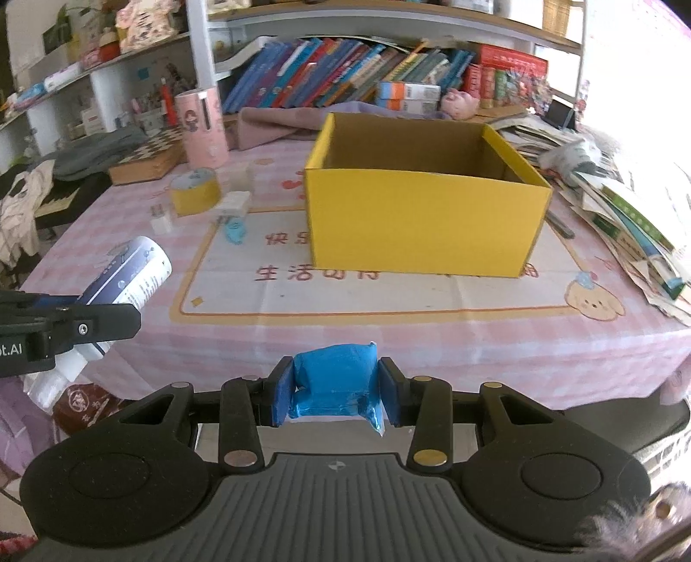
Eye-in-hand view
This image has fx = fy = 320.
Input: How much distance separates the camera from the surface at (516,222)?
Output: 284 millimetres
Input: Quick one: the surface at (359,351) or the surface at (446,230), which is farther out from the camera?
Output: the surface at (446,230)
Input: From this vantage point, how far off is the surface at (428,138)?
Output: 430 millimetres
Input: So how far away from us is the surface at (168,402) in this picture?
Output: 77 millimetres
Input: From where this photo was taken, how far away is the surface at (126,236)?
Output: 433 millimetres
